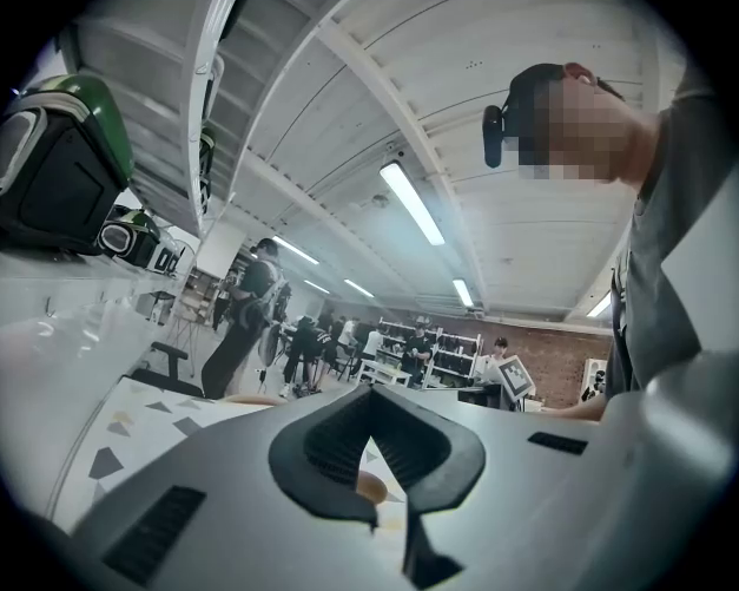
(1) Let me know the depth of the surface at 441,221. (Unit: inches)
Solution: 89.2 inches
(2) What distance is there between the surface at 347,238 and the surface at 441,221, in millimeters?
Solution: 1703 millimeters
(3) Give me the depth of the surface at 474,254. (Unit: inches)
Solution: 97.0 inches
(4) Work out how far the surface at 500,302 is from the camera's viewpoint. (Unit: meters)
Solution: 3.850 meters
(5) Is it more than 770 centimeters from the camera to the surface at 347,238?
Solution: No
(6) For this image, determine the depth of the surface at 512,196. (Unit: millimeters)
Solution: 1463 millimeters
